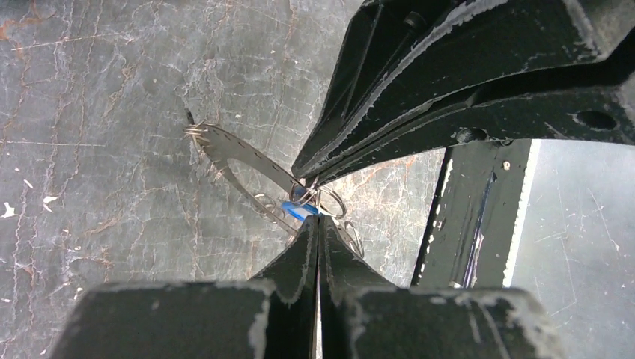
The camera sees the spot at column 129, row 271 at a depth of 0.26 meters.
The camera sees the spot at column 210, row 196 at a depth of 0.28 meters.
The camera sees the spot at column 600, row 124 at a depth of 0.07 meters.
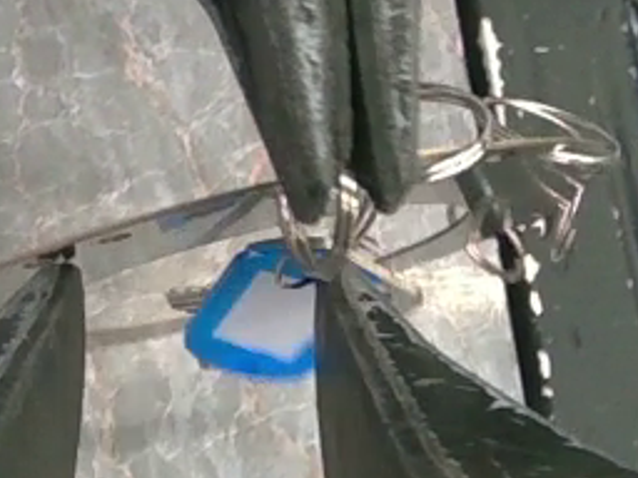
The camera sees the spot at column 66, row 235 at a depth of 0.34 meters.
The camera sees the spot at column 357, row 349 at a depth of 0.11 meters.
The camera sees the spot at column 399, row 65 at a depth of 0.11 meters.
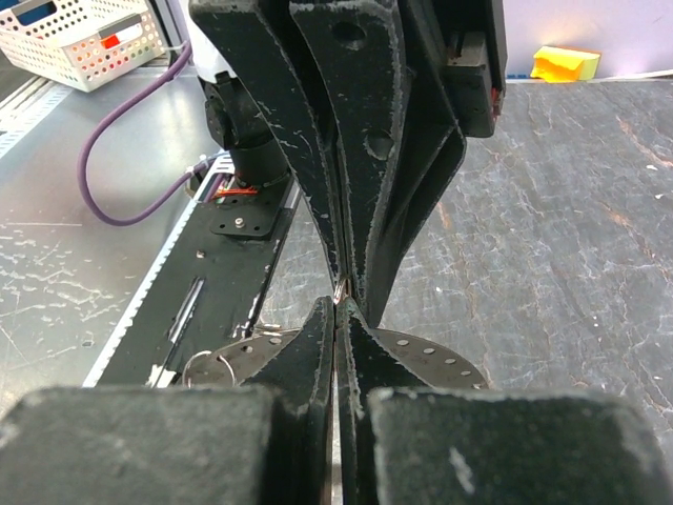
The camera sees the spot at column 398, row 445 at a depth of 0.03 meters.
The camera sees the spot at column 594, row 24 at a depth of 0.63 meters.
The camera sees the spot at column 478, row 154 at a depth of 0.54 meters.
